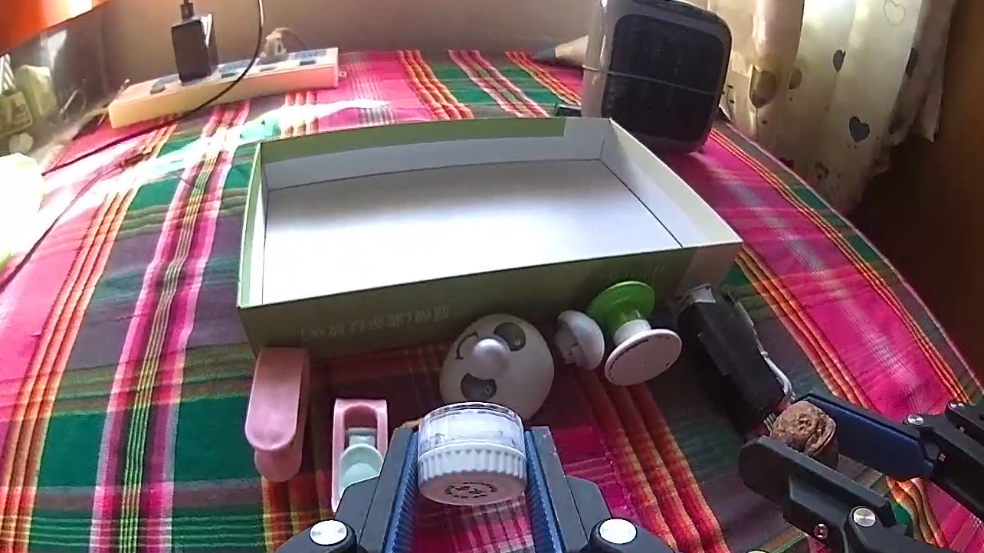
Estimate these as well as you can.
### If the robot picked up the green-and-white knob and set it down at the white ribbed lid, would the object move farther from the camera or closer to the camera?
closer

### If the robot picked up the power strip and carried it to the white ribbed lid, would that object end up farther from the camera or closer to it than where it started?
closer

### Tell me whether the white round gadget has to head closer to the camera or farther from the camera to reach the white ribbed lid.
closer

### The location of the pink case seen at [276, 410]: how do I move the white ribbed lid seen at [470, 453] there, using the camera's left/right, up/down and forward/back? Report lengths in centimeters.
left: 6.4 cm, up: 0.1 cm and forward: 4.0 cm

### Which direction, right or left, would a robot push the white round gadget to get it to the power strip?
left

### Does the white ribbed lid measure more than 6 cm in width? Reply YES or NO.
NO

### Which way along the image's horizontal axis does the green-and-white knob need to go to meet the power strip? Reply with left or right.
left

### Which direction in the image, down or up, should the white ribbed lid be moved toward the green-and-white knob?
up

